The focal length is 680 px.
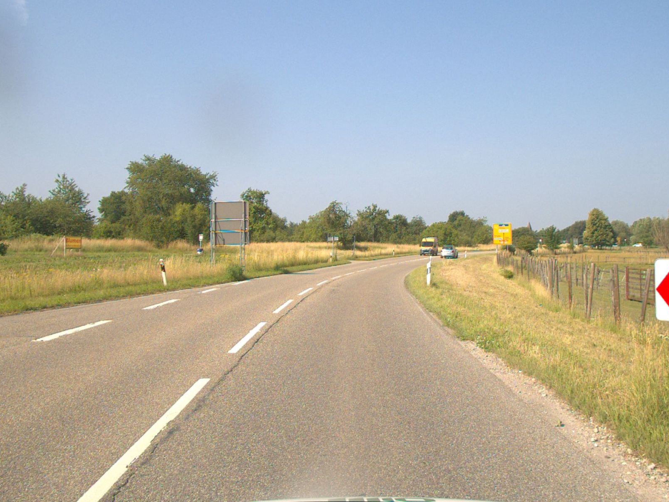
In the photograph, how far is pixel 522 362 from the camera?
8541 mm

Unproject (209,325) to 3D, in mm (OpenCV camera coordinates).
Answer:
(-2445, 1379, 13223)

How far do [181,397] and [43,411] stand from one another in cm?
129

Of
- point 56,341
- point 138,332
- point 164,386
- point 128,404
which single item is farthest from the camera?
point 138,332

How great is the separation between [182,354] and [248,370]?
166 cm

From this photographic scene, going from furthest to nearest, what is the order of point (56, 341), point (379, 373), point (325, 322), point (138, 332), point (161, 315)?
point (161, 315), point (325, 322), point (138, 332), point (56, 341), point (379, 373)

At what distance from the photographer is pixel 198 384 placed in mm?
7517

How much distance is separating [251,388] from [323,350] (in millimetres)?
2689

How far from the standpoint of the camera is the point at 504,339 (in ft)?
33.3

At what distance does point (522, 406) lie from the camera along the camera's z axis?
670 cm

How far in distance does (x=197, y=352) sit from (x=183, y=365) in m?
1.11

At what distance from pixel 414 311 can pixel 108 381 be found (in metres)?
9.91

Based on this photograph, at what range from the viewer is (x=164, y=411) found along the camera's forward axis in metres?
6.33

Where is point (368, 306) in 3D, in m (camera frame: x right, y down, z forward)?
(0.90, 1.39, 17.72)

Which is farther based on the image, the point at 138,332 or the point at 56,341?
the point at 138,332

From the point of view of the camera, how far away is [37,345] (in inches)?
412

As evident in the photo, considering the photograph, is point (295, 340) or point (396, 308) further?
point (396, 308)

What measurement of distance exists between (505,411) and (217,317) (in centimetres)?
916

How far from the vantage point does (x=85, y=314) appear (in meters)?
15.8

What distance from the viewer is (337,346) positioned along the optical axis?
10.5 metres

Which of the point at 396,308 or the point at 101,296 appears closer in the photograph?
the point at 396,308

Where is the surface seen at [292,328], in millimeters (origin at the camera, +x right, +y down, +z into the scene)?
(-799, 1388, 12719)

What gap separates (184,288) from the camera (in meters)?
25.2
